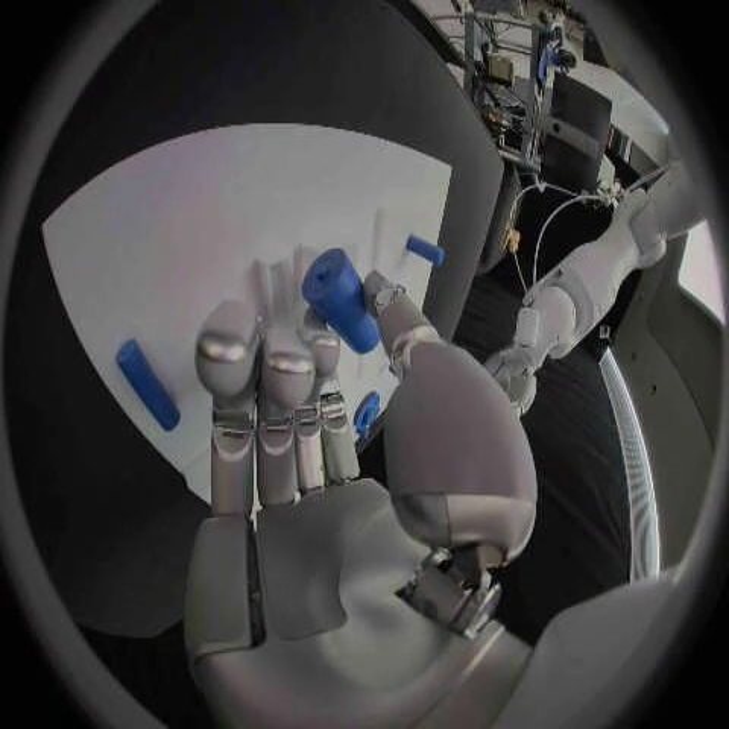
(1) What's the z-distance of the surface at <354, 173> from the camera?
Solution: Roughly 5.4 in.
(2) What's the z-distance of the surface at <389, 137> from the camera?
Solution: Roughly 5.6 in.
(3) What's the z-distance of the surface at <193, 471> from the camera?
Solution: Roughly 5.3 in.
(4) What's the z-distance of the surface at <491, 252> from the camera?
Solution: Roughly 43.4 in.
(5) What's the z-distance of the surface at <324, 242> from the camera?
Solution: Roughly 5.8 in.
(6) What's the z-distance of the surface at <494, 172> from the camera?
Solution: Roughly 14.5 in.
